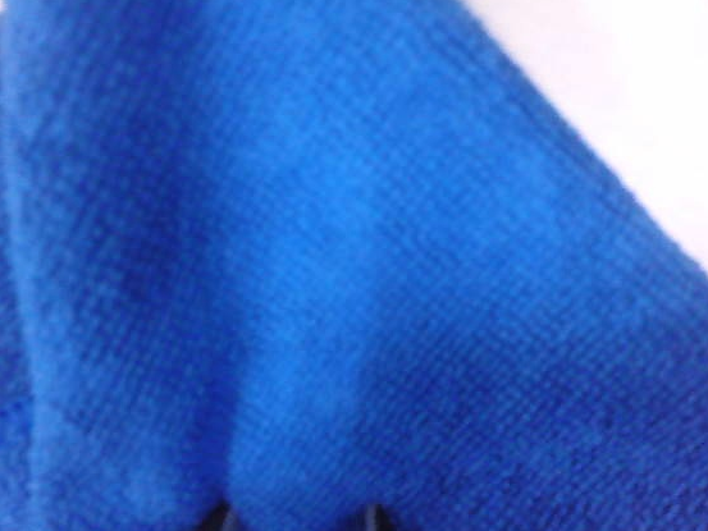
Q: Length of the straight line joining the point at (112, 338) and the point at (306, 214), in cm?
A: Roughly 3.3 cm.
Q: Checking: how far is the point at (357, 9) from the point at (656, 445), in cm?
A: Roughly 8.3 cm.
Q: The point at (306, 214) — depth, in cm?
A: Roughly 9.0 cm.
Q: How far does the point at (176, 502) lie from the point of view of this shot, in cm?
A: Roughly 8.7 cm.
